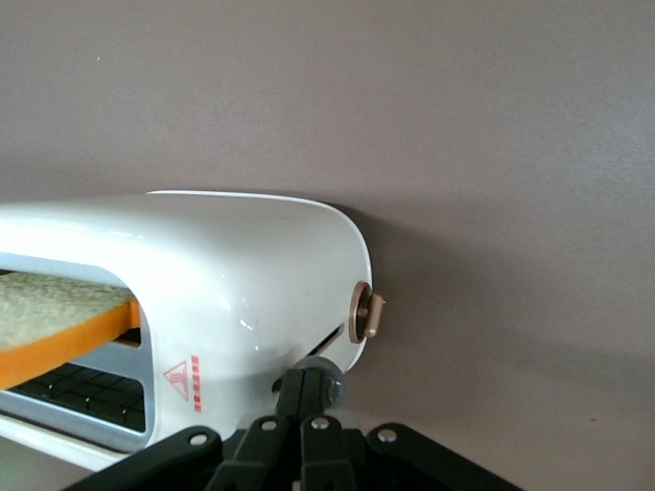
the spot at x=66, y=46 depth (from camera): 37.1 centimetres
the spot at x=134, y=234 depth (from camera): 16.5 centimetres
the spot at x=540, y=326 depth (from camera): 25.6 centimetres
the spot at x=332, y=380 depth (from camera): 15.6 centimetres
the spot at x=529, y=326 depth (from camera): 25.8 centimetres
